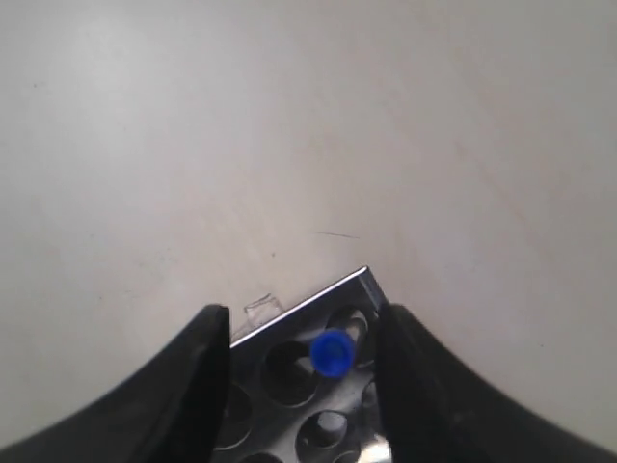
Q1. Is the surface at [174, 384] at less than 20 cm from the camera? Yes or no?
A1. yes

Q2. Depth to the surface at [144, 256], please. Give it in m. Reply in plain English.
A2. The camera sees the surface at [144, 256] at a depth of 0.254 m.

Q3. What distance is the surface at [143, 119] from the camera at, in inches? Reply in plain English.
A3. The distance from the camera to the surface at [143, 119] is 10.6 in.

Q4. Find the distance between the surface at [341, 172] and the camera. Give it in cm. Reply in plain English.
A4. The surface at [341, 172] appears at a camera distance of 26.5 cm.

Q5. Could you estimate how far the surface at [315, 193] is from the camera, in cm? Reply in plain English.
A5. The camera is separated from the surface at [315, 193] by 26.3 cm.

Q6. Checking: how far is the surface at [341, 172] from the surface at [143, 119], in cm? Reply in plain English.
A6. The segment joining the surface at [341, 172] and the surface at [143, 119] has a length of 11.6 cm.

